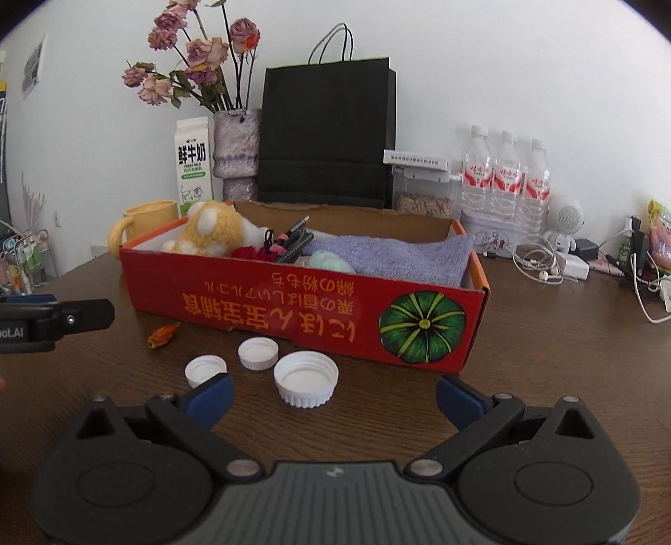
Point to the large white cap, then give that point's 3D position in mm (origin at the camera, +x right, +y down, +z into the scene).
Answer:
(305, 378), at (-20, 50, 199)

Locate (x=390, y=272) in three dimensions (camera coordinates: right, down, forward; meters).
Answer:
(0.044, -0.025, 0.252)

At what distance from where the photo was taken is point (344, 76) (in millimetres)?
449

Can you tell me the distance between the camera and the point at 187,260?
0.762ft

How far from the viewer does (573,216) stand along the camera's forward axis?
1.496ft

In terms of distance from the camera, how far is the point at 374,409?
0.631 feet

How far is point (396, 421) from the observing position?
0.18 metres

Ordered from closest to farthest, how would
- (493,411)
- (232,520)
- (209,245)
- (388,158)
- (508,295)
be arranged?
(232,520) < (493,411) < (209,245) < (508,295) < (388,158)

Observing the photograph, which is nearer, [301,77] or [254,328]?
[254,328]

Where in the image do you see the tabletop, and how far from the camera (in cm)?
[545, 356], 23.7 cm

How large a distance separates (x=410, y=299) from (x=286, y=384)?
3.83 inches

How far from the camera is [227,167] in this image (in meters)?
0.58

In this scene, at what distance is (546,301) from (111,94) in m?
1.35

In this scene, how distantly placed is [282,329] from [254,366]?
0.125 feet

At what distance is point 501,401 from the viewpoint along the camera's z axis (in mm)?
83

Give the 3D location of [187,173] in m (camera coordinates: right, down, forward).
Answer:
(-0.307, -0.267, 0.554)

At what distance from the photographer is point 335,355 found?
239 mm

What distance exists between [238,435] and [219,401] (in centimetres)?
7.2

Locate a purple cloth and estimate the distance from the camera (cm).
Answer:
(394, 256), 27.0 cm

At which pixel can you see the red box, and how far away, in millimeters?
[294,310], 228 millimeters

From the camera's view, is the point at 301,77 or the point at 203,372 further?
the point at 301,77
